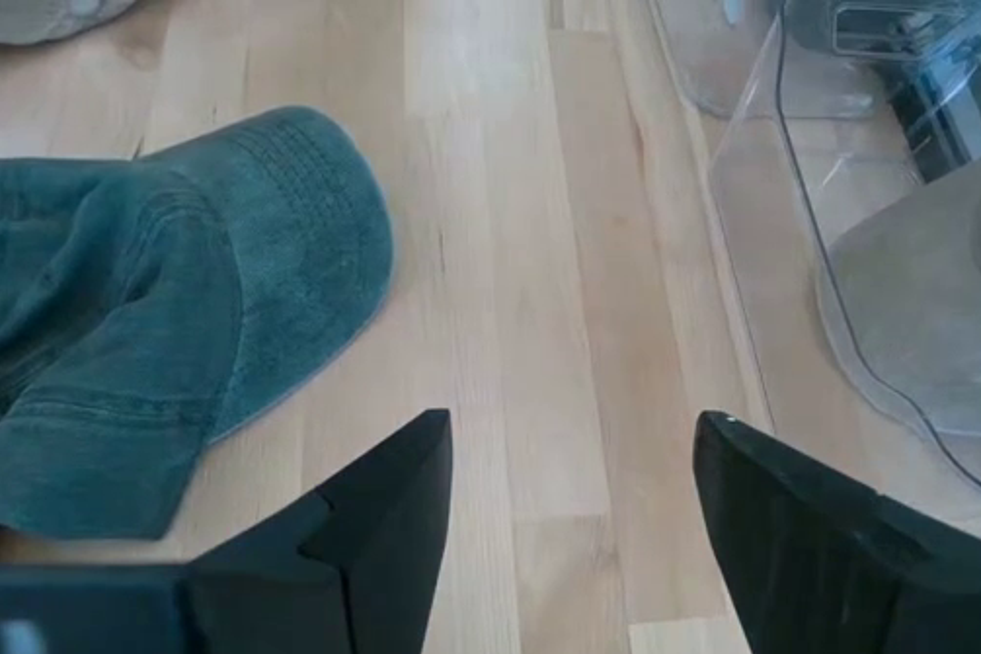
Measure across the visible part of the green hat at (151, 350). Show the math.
Actual size ≈ 15.4 cm
Endpoints: (119, 163), (178, 502)
Size in pixels = √((178 − 119)² + (502 − 163)²) = 344 px
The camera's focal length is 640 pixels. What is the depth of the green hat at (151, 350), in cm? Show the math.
Depth = focal length × actual size / size in pixels = 640 × 15.4 / 344 = 28.7 cm
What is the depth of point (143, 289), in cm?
26.9
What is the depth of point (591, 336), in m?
0.33
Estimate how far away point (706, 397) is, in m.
0.33
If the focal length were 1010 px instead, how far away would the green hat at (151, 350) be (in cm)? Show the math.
Depth = focal length × actual size / size in pixels = 1010 × 15.4 / 344 = 45.2 cm
